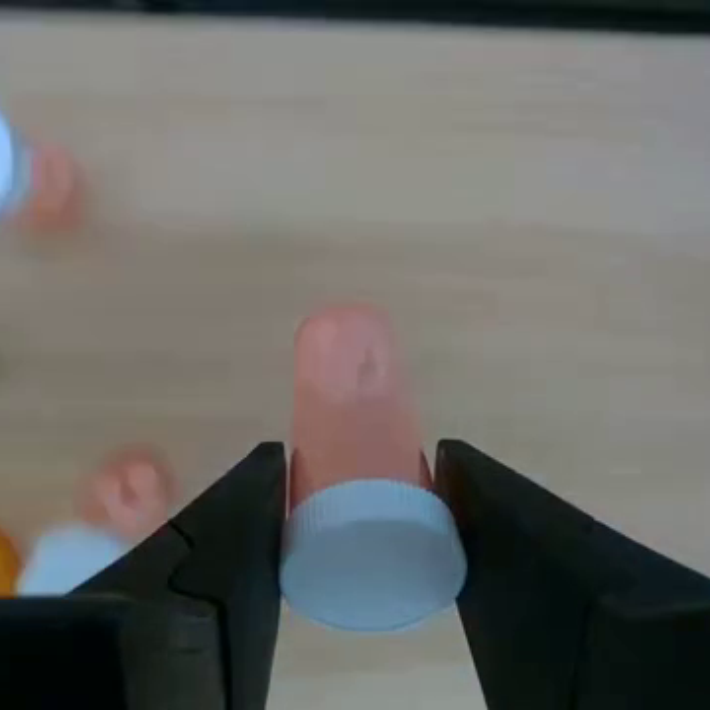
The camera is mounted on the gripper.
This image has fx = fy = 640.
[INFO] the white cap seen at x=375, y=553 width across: 2.4 centimetres
